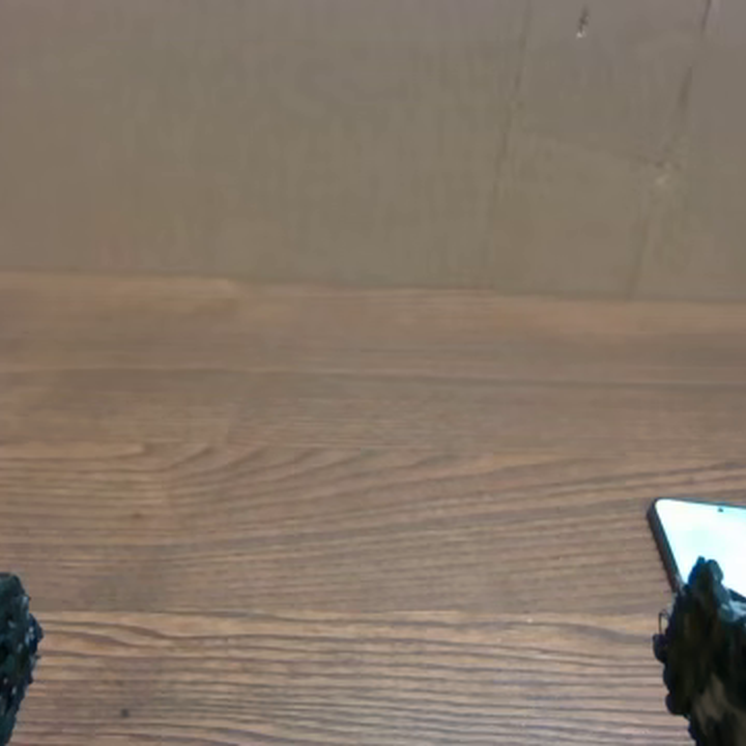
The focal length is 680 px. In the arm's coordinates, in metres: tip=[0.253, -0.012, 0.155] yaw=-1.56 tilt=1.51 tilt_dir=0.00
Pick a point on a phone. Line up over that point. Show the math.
Phone: pixel (744, 537)
Going straight down, the gripper lands: below the image
Offset right in the image ≈ 0.214 m
Offset up in the image ≈ 0.194 m
Image right, in the arm's axes = (cos(yaw), sin(yaw)) = (cos(-1.56), sin(-1.56)) = (0.011, -1.000)
Image up, in the arm's axes = (-sin(yaw), cos(yaw)) = (1.000, 0.011)
Move = offset right × image right + offset up × image up = 0.214 × (0.011, -1.000) + 0.194 × (1.000, 0.011) = (0.196, -0.212) m
New position = tip + move = (0.253, -0.012) + (0.196, -0.212) = (0.449, -0.224) m
Distance to move = √(0.196² + (-0.212)²) = 0.289 m
Lined up already (within 0.02 m)? 0.289 ≥ 0.02, so no
